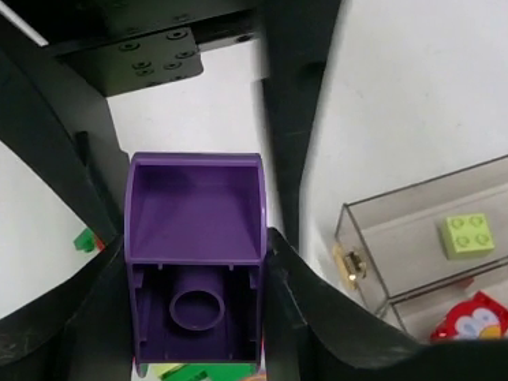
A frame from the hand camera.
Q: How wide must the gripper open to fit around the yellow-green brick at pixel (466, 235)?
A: Around 39 mm, I'd say.
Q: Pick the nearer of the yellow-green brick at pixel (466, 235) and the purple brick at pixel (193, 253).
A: The closer one is the purple brick.
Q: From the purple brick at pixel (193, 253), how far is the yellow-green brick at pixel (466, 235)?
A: ~381 mm
